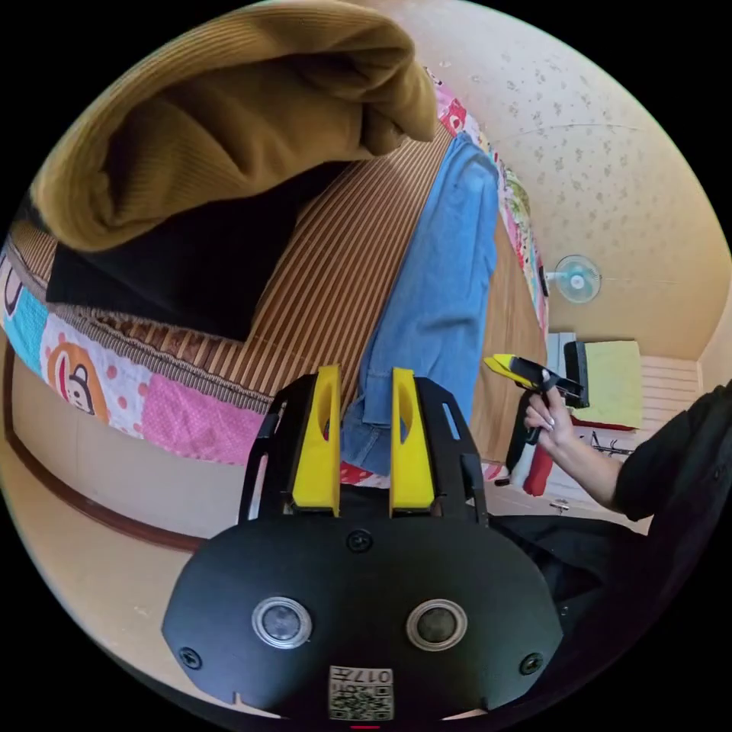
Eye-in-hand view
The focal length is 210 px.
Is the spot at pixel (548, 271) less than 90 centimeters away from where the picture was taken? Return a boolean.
false
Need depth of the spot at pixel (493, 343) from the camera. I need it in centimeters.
Estimated at 47.7 centimeters.
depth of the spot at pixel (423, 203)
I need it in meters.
Close to 0.288 meters.
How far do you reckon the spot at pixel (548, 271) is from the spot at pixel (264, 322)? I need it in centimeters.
Somewhere around 210.8 centimeters.
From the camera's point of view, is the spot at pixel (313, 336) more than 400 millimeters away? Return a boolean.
false
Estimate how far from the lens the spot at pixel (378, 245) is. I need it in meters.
Close to 0.238 meters.
